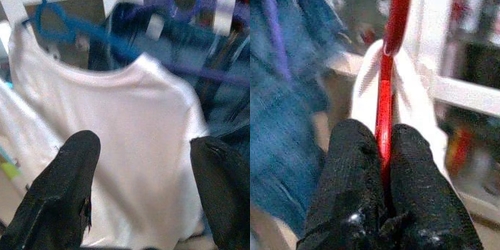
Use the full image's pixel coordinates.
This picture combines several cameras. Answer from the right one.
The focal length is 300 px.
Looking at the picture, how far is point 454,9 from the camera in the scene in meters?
0.683

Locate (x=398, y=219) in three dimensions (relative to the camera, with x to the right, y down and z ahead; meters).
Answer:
(0.005, 0.020, 0.064)

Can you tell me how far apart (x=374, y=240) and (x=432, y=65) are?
73.2 centimetres

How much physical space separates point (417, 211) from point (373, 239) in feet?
0.037

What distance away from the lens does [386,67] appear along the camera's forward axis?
4.00 inches

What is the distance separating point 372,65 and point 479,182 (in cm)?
93.2

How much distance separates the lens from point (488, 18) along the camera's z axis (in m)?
0.685

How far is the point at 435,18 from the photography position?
2.261 feet

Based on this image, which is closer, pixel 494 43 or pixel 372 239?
pixel 372 239

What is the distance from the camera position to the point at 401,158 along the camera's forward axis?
0.254 ft

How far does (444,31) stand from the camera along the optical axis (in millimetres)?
707

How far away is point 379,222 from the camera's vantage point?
0.204 feet

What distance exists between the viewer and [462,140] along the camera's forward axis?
89.6 cm

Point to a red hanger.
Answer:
(401,3)

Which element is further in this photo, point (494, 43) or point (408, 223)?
point (494, 43)

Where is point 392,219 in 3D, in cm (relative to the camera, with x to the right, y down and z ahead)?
(0.4, 2.0, 6.5)
